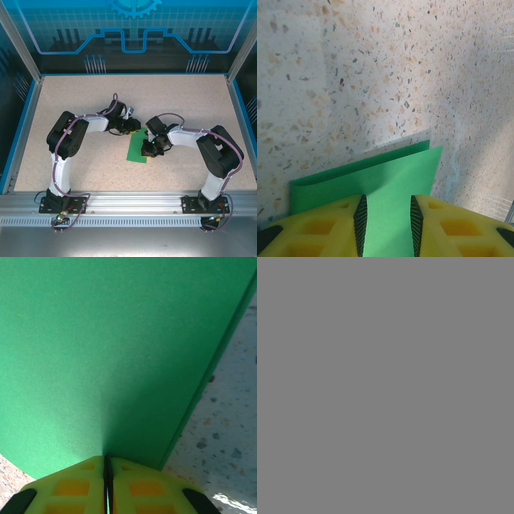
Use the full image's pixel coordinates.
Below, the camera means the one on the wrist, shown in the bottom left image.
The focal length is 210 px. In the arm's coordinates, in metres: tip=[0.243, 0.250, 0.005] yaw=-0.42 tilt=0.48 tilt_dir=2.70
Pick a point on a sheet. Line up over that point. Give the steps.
Sheet: pixel (89, 354)
Where the gripper would land: (108, 466)
Offset right in the image ≈ -0.006 m
Offset up in the image ≈ 0.051 m
Image right, in the arm's axes = (cos(yaw), sin(yaw)) = (cos(-0.42), sin(-0.42)) = (0.913, -0.408)
Image up, in the arm's axes = (-sin(yaw), cos(yaw)) = (0.408, 0.913)
Move = offset right × image right + offset up × image up = -0.006 × (0.913, -0.408) + 0.051 × (0.408, 0.913) = (0.015, 0.049) m
New position = tip + move = (0.243, 0.250) + (0.015, 0.049) = (0.258, 0.299) m
Distance to move = √(0.015² + 0.049²) = 0.051 m
Lined up before moving (within 0.02 m)? 0.051 ≥ 0.02, so no
